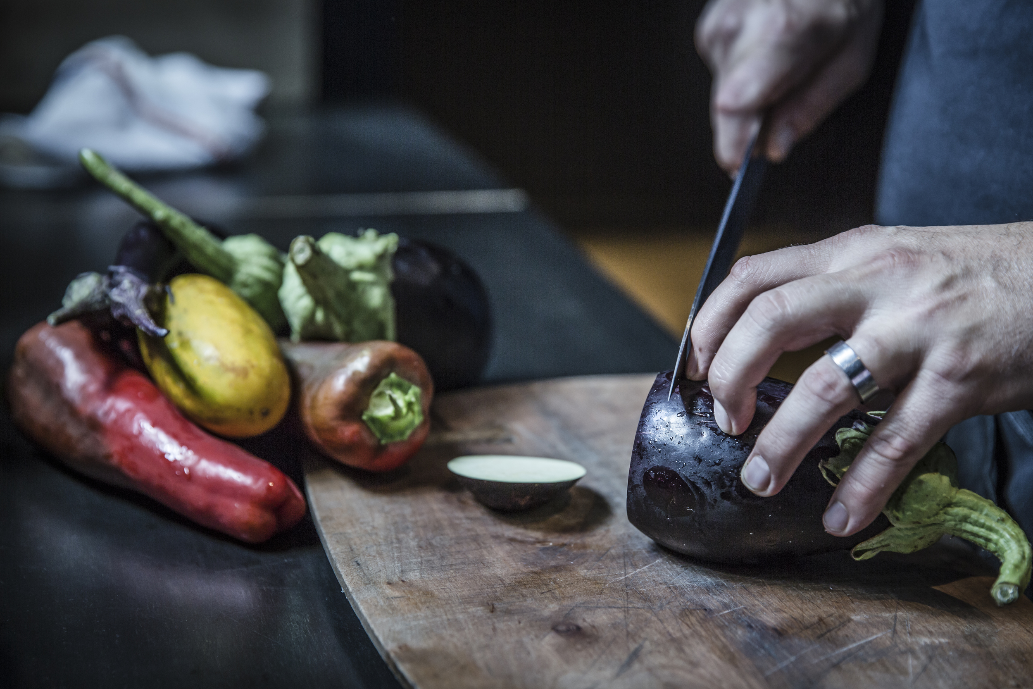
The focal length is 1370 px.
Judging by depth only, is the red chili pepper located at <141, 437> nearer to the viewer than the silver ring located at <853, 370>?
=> no
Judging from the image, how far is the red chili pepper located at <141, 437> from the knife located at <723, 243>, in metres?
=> 0.235 metres
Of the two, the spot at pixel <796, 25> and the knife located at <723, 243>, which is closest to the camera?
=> the knife located at <723, 243>
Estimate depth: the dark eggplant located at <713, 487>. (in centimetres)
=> 47.9 centimetres
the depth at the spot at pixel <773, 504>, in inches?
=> 18.8 inches
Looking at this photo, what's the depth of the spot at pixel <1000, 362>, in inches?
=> 17.2 inches
